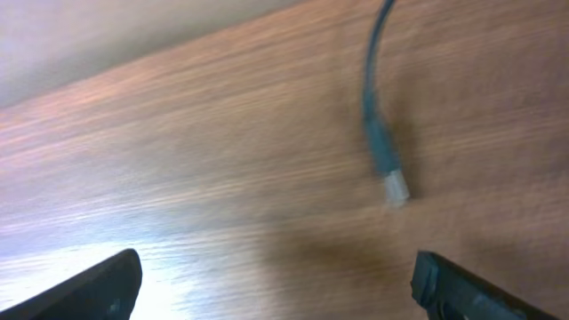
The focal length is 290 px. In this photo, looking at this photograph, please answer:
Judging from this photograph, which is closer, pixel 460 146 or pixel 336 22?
pixel 460 146

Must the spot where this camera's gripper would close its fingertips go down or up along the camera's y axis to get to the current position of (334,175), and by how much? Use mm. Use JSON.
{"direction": "up", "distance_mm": 27}

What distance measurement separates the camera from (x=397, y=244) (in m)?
0.125

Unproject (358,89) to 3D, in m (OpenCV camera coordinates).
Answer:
(0.041, -0.038, 0.154)

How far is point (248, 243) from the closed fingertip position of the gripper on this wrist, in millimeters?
47

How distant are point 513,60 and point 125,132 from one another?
21.7 cm

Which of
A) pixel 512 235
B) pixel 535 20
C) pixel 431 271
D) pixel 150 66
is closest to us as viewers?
pixel 431 271

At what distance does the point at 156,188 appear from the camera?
160 mm

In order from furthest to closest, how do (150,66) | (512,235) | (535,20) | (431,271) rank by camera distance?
1. (150,66)
2. (535,20)
3. (512,235)
4. (431,271)

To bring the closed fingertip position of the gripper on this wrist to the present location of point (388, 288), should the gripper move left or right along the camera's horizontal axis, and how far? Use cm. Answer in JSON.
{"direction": "right", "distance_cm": 4.5}

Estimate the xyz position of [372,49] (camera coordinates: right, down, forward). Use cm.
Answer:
(5.0, -6.1, 15.8)

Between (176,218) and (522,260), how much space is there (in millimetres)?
156

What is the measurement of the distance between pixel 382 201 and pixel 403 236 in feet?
0.056

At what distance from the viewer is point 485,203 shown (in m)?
0.123

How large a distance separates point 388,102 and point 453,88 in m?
0.032

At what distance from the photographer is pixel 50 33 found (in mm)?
176

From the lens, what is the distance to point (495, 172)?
126mm

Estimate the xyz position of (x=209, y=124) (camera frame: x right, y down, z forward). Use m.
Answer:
(-0.042, -0.020, 0.167)

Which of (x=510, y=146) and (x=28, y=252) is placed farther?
(x=28, y=252)

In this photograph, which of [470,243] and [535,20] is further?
[535,20]

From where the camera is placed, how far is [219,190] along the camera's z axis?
15.2 centimetres

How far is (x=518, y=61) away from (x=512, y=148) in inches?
1.85

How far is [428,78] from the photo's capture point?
148mm

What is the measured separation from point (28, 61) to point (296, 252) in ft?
0.700

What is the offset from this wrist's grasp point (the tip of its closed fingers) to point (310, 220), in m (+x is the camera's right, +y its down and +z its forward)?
(0.014, -0.006, 0.042)

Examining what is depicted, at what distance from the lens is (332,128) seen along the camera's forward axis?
5.89 inches

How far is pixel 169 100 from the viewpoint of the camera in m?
0.179
